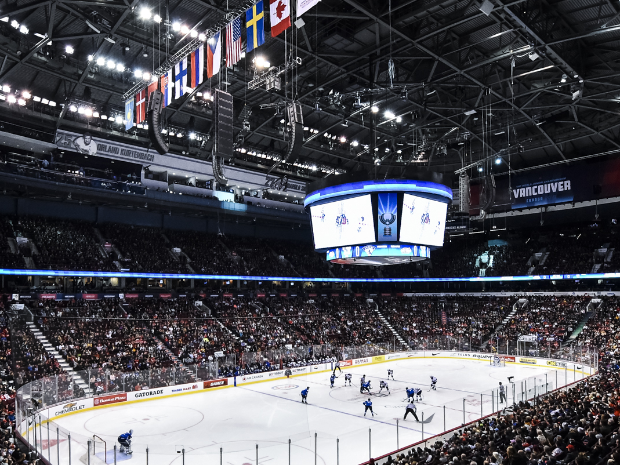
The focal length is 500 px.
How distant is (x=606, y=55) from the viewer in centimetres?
2906

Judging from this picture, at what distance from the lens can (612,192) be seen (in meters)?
45.3

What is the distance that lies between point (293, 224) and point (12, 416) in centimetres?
4508

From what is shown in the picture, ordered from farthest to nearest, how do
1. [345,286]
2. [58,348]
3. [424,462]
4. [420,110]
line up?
[345,286]
[420,110]
[58,348]
[424,462]

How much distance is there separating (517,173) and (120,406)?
140 ft

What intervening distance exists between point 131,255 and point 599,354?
37303 mm

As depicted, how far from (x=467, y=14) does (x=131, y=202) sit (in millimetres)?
31773

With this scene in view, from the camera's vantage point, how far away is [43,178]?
35.4 meters

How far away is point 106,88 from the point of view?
105 feet

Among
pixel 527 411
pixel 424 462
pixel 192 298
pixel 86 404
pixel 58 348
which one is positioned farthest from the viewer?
pixel 192 298

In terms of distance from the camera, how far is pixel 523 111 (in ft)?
118

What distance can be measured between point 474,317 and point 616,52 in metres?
30.8

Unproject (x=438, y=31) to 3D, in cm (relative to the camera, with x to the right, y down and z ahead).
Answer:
(569, -887, 2409)

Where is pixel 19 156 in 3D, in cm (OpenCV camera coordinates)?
(-1989, -506, 3406)

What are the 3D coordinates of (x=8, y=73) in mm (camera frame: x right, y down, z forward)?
(-17856, -9257, 29985)

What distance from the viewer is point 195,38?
1825cm

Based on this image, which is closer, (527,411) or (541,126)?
(527,411)

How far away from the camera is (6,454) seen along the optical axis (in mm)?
13665

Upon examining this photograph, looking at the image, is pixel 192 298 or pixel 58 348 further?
pixel 192 298

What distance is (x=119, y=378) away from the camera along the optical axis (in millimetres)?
25164

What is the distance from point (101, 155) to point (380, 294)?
37.1 m

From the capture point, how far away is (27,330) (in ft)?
98.8

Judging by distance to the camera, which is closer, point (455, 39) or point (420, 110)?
point (455, 39)
